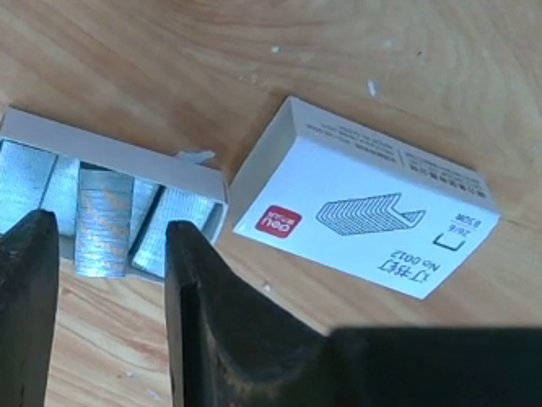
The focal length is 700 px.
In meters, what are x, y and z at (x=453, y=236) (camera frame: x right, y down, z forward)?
(0.041, 0.007, 0.173)

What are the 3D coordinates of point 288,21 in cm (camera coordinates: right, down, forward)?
(0.4, -3.9, 15.1)

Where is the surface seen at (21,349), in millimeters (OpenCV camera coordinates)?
(-39, 23, 106)

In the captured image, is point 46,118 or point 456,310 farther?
point 456,310

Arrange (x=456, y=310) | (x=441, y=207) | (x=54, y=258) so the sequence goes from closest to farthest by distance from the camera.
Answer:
(x=54, y=258), (x=441, y=207), (x=456, y=310)

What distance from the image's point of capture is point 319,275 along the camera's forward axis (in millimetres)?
200

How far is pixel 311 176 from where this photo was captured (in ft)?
0.51

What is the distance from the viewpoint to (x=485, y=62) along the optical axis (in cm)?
16.5

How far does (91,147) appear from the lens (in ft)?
0.51

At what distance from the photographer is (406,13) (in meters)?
0.15

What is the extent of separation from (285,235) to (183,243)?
0.05 meters

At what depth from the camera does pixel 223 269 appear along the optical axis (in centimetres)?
11.1

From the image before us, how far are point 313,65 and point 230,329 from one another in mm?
87

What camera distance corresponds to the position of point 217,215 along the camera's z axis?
0.16 m

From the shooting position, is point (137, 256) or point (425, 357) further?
point (137, 256)

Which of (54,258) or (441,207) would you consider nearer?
(54,258)

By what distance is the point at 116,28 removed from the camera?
0.478 feet

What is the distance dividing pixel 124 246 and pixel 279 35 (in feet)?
0.19

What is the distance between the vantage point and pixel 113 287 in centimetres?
19.2

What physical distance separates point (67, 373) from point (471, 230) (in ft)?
0.41

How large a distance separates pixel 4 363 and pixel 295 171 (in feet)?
0.27

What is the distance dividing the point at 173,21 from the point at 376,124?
5.5cm

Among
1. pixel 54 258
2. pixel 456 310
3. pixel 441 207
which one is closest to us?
pixel 54 258
